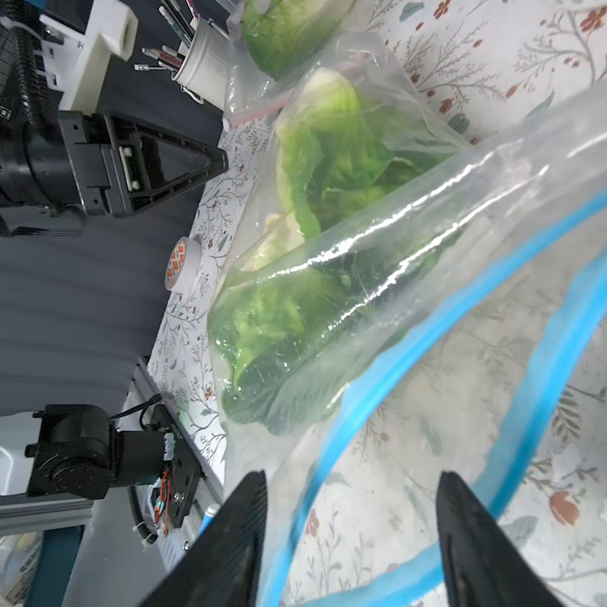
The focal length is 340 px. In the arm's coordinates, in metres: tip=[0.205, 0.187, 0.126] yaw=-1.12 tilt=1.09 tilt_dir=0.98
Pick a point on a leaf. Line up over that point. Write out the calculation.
Leaf: at (519, 529)
Where the gripper would land: (511, 478)
Offset right in the image ~ -0.002 m
Offset up in the image ~ -0.021 m
Image right, in the arm's axes = (cos(yaw), sin(yaw)) = (cos(-1.12), sin(-1.12)) = (0.436, -0.900)
Image up, in the arm's axes = (-sin(yaw), cos(yaw)) = (0.900, 0.436)
Move = offset right * image right + offset up * image up = -0.002 * (0.436, -0.900) + (-0.021) * (0.900, 0.436) = (-0.020, -0.007) m
Target = tip + move = (0.205, 0.187) + (-0.020, -0.007) = (0.185, 0.180) m
Distance to move = sqrt((-0.020)**2 + (-0.007)**2) = 0.021 m
Already lined up (within 0.02 m)? 0.021 >= 0.02, so no
